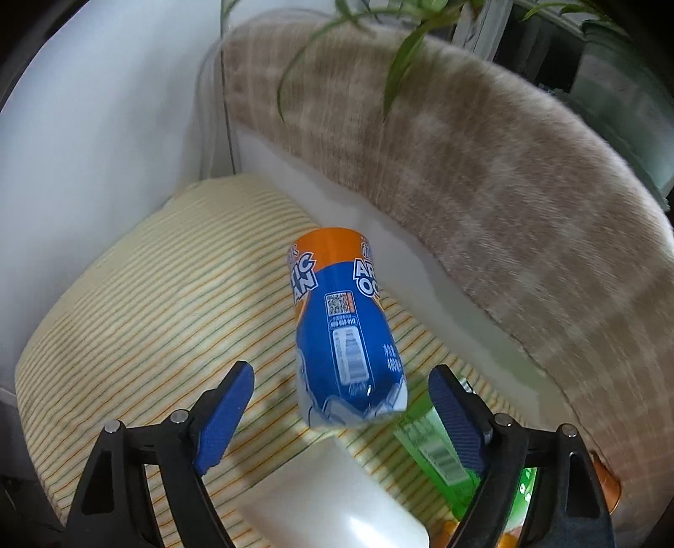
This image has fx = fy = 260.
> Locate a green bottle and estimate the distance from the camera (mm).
(437,455), 121 mm
